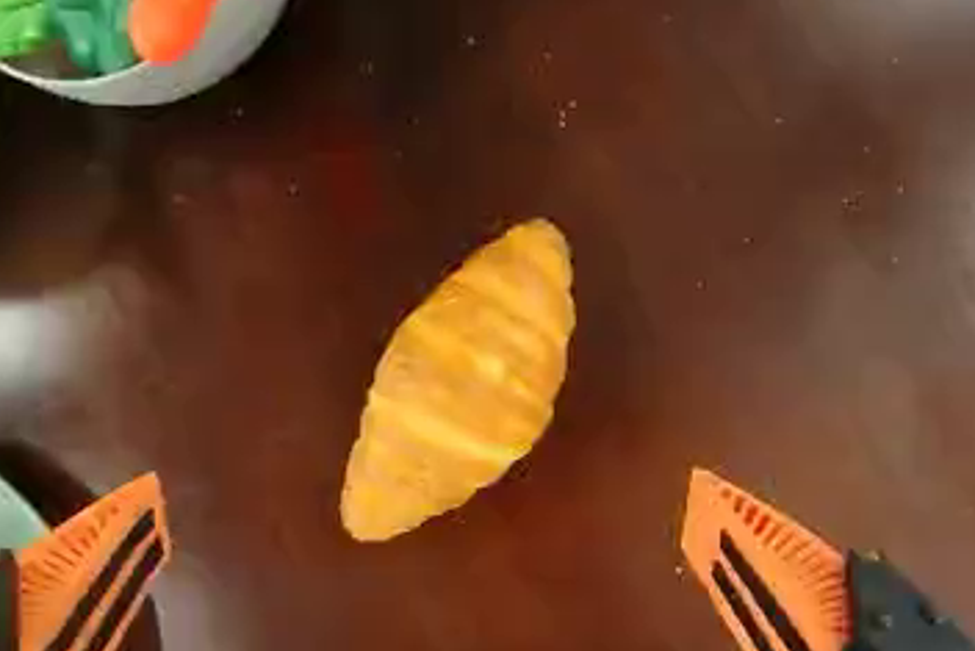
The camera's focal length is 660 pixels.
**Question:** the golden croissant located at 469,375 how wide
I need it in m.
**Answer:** 0.068 meters

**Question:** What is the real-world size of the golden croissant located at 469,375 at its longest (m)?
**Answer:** 0.125 meters

